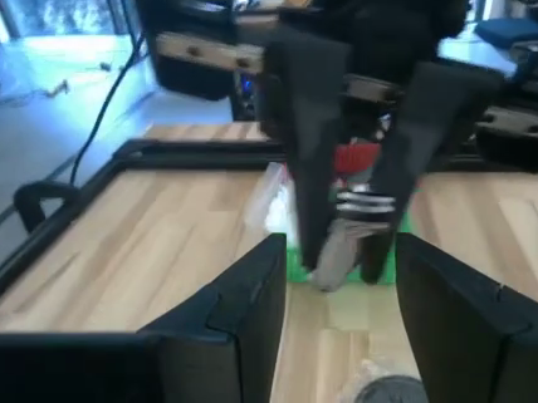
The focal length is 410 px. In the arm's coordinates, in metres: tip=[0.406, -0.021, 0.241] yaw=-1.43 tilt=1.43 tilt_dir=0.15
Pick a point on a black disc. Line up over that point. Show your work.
Black disc: at (380, 386)
Spot straight below the gripper: below the picture
Gap right in the picture ≈ 0.031 m
Gap up in the picture ≈ 0.124 m
Picture right, in the arm's axes = (cos(yaw), sin(yaw)) = (cos(-1.43), sin(-1.43)) = (0.140, -0.990)
Picture up, in the arm's axes = (-sin(yaw), cos(yaw)) = (0.990, 0.140)
Move = gap right × picture right + gap up × picture up = 0.031 × (0.140, -0.990) + 0.124 × (0.990, 0.140) = (0.127, -0.013) m
New position = tip + move = (0.406, -0.021) + (0.127, -0.013) = (0.533, -0.034) m
Distance to move = √(0.127² + (-0.013)²) = 0.128 m
Lined up to begin with (within 0.02 m)? 0.128 ≥ 0.02, so no
